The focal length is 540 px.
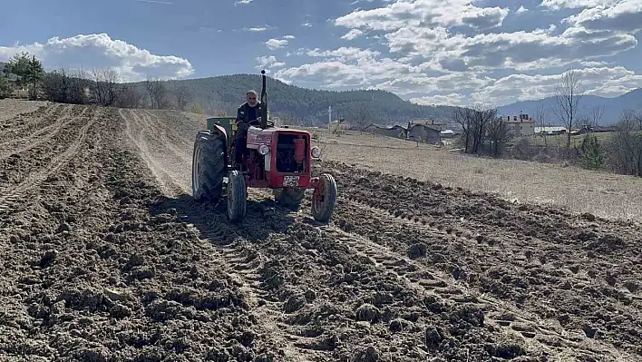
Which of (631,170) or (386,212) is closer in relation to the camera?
(386,212)

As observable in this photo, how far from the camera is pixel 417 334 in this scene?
4594 mm

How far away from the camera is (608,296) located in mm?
5680

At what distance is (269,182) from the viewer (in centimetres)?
895

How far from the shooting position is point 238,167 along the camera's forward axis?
962 cm

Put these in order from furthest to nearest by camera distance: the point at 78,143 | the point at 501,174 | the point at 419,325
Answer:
the point at 501,174 → the point at 78,143 → the point at 419,325

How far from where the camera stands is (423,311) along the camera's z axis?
505 centimetres

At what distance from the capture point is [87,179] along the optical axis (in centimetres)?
1148

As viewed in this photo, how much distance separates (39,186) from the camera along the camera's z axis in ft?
32.7

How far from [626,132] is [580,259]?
42.3 m

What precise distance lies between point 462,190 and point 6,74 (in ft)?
177

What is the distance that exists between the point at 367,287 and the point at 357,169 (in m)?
12.7

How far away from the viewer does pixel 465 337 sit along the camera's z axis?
4.55 meters

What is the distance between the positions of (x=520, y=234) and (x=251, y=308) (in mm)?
5121

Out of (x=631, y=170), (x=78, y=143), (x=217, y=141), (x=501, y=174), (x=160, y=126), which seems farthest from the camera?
(x=631, y=170)

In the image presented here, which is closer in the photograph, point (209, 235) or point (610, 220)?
point (209, 235)

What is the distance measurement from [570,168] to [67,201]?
102ft

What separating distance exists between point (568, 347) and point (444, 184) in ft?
36.4

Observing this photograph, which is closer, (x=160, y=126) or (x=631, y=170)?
(x=160, y=126)

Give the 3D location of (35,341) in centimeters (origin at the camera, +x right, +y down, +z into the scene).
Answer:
(-220, 124, 416)

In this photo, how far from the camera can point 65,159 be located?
1420 centimetres

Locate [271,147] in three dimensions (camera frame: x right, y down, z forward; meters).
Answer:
(-0.80, -0.54, 8.73)

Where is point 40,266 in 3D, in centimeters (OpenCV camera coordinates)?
(-304, 92, 584)
